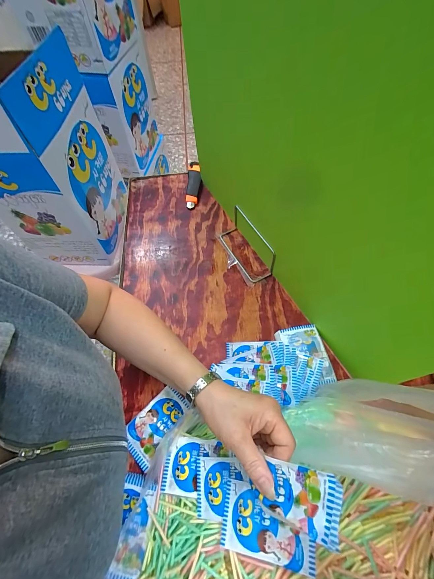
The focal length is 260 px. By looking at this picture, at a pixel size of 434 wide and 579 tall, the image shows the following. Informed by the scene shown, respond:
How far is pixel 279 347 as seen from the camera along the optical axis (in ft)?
1.41

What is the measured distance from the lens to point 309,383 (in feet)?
1.36

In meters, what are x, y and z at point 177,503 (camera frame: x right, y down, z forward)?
(-0.053, 0.289, 0.354)

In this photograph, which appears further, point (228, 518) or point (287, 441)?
point (228, 518)

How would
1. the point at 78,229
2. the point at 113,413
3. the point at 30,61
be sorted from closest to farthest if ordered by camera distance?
the point at 113,413 → the point at 30,61 → the point at 78,229

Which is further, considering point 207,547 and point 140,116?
point 140,116

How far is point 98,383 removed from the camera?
10.40 inches

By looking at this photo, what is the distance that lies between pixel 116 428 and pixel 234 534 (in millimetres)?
198

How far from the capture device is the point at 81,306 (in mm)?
318

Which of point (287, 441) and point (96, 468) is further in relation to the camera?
point (287, 441)

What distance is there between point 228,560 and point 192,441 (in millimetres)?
136

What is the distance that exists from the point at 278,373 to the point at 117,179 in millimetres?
815

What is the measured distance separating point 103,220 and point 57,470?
703 mm

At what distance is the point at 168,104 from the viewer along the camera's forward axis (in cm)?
229.0

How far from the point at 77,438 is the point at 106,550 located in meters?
0.09

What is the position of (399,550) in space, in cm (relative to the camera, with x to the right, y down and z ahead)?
(19.6, 28.0, 28.2)

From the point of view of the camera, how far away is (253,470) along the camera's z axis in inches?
10.16

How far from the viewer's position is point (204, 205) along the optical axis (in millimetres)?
677

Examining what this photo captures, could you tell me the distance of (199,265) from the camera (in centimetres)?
58.9

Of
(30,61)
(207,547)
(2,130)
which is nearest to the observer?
(207,547)

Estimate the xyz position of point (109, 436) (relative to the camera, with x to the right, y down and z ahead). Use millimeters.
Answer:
(-104, 141, 252)

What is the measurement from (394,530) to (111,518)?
30.2cm

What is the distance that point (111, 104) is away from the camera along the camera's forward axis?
3.032 feet
